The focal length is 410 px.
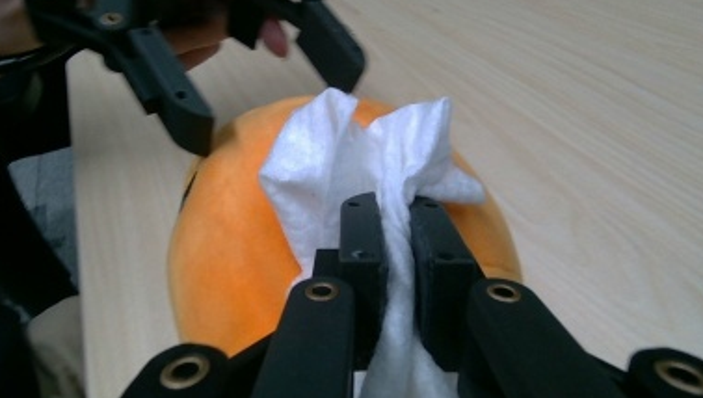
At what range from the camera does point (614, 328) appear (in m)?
0.170

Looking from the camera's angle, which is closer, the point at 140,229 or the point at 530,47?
the point at 140,229

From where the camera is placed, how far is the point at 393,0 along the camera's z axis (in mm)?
418

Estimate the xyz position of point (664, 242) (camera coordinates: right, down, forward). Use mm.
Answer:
(149, 21, 192)

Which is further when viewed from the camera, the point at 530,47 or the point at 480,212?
the point at 530,47

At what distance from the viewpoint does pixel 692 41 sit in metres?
0.293

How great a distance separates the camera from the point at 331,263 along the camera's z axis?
3.32 inches

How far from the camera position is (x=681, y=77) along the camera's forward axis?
270 millimetres

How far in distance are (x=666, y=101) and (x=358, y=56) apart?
218 millimetres

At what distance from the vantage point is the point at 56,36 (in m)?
0.132

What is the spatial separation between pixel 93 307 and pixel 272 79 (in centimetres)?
22.4

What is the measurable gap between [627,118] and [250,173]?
0.244 m

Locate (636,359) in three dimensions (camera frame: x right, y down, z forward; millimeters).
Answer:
(38, 22, 54)

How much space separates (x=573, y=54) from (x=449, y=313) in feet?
1.001

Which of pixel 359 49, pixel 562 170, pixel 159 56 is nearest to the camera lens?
pixel 159 56

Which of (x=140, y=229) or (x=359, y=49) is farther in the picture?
(x=140, y=229)

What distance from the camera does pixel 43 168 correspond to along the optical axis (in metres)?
1.509

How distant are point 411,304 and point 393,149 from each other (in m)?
0.046

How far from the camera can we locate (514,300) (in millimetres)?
65

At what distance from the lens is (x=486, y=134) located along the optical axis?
0.855 feet

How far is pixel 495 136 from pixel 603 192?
2.76 inches

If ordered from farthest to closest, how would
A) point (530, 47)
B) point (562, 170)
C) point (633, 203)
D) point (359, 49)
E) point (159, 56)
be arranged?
point (530, 47) > point (562, 170) > point (633, 203) > point (359, 49) > point (159, 56)

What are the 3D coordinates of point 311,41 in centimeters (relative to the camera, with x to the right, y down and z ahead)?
(-1.8, -7.0, 17.9)
